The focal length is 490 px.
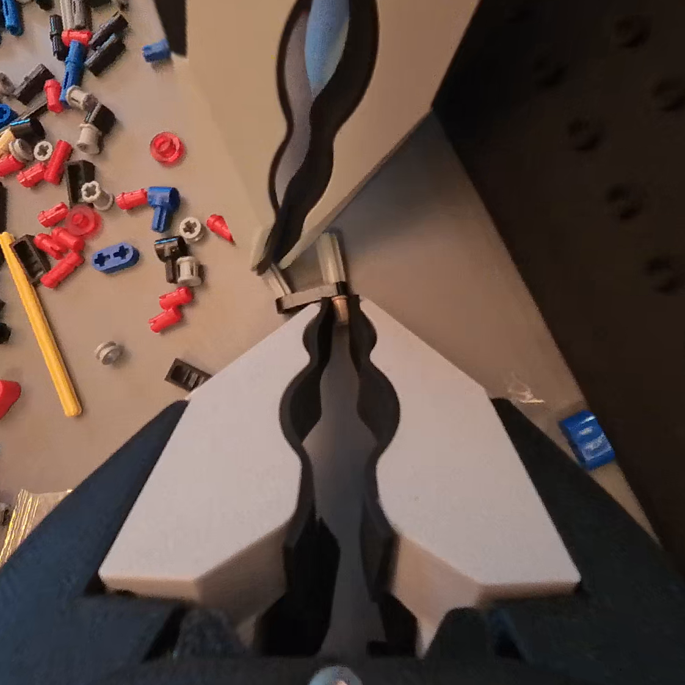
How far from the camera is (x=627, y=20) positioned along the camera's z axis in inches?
5.39

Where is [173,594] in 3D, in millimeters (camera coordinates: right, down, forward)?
(-22, 33, 62)

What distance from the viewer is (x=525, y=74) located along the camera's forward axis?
0.140m

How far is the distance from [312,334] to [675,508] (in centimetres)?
10.0

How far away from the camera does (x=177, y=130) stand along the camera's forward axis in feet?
0.574

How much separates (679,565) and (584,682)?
9.5 cm

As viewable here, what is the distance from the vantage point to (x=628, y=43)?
5.35 inches

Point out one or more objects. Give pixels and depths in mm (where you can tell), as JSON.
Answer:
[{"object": "small dark lego pin assembly", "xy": [312, 295]}, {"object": "beige table", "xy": [135, 341], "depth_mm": 164}]

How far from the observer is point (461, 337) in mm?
148

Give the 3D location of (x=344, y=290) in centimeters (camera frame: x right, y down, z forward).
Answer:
(0.0, -1.5, 15.0)

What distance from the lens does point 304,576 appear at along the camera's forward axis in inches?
5.54

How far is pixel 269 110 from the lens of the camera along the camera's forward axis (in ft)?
0.361

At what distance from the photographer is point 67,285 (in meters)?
0.171
